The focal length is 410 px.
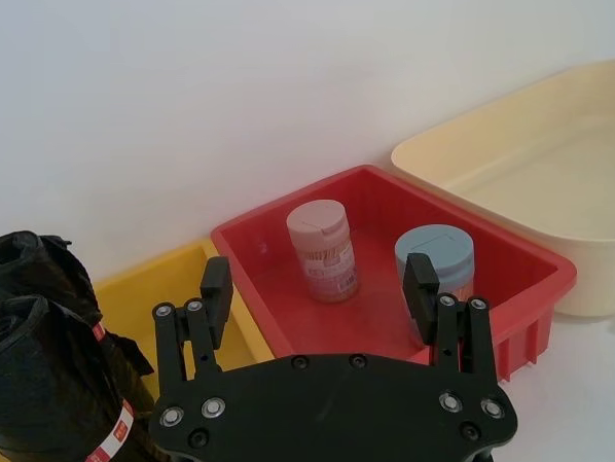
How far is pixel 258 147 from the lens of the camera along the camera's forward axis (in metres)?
0.389

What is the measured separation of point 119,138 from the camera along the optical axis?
33.0 cm

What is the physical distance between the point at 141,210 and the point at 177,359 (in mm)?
262

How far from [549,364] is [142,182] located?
351 millimetres

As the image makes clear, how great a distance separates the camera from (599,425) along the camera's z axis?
0.244m

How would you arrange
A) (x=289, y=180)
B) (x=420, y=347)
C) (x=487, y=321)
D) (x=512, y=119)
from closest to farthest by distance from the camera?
1. (x=487, y=321)
2. (x=420, y=347)
3. (x=289, y=180)
4. (x=512, y=119)

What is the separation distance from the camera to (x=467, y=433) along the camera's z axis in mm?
98

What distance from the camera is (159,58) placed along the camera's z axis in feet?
1.057

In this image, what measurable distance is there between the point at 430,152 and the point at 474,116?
0.079 metres

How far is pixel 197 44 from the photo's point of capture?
0.333 m

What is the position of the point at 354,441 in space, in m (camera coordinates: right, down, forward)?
(0.011, 0.050, 0.095)

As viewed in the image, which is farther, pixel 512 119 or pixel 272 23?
pixel 512 119

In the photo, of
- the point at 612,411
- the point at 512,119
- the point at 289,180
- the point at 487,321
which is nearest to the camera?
the point at 487,321

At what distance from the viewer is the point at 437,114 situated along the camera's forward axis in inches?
18.96

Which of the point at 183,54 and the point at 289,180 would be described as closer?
the point at 183,54

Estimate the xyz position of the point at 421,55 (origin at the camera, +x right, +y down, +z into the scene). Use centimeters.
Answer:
(12.4, -19.2, 44.1)

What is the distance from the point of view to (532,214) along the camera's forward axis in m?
0.443

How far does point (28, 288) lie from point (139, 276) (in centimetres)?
14.5

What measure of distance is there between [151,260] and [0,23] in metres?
0.209

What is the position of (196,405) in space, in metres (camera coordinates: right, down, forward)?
(-0.029, 0.045, 0.104)

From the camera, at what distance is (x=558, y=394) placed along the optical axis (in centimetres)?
26.5

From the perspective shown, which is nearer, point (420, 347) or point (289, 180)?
point (420, 347)

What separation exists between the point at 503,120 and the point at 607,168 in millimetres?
131
